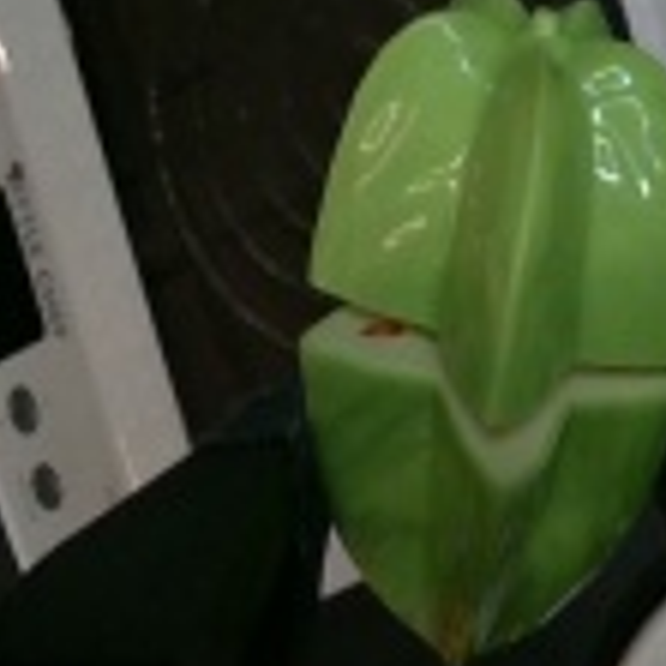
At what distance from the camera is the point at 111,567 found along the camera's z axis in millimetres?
91

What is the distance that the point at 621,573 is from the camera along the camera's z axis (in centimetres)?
22.5

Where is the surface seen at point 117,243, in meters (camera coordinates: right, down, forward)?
(-0.046, -0.015, 0.209)

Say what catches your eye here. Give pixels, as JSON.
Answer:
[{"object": "green starfruit", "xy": [519, 309]}]

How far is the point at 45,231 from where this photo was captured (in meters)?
0.211

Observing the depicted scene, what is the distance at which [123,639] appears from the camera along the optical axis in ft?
0.264

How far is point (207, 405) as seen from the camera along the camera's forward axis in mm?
210

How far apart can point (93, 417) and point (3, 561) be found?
0.047 metres

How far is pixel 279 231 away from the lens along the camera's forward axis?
206 millimetres

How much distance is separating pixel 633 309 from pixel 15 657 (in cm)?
7.0

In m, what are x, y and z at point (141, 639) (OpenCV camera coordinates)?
(-0.015, 0.019, 0.080)

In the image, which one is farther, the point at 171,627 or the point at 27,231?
the point at 27,231

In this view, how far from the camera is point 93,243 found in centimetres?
21.0

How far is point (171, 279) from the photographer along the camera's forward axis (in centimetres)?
21.0

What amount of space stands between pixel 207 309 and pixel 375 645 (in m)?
0.076

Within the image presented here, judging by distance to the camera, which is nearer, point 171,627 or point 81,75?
point 171,627

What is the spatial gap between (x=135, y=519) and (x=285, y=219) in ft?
0.368

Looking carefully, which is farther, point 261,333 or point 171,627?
point 261,333
